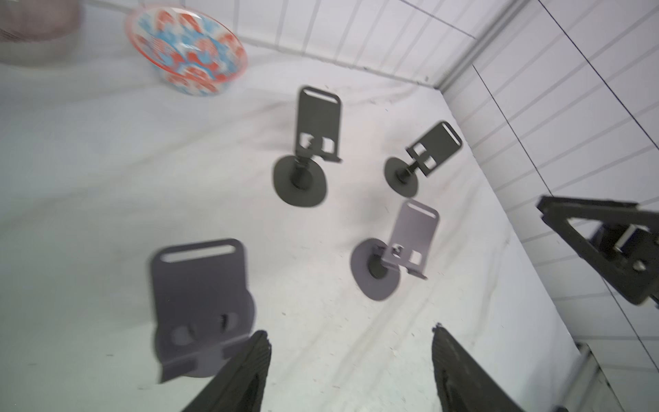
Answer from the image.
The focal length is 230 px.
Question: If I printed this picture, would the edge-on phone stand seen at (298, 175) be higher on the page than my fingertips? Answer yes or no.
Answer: Yes.

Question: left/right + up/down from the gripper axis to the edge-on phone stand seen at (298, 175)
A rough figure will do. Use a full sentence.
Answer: In gripper coordinates, pointing the fingers straight at the edge-on phone stand seen at (298, 175) calls for a shift of 61 mm left and 26 mm down.

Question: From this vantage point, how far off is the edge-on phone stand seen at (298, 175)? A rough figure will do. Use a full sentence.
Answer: From where the picture was taken, the edge-on phone stand seen at (298, 175) is about 339 mm away.

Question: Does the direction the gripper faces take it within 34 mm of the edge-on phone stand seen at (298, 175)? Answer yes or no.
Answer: No.

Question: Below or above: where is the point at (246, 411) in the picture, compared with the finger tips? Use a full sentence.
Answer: In the picture, the point at (246, 411) is below the finger tips.

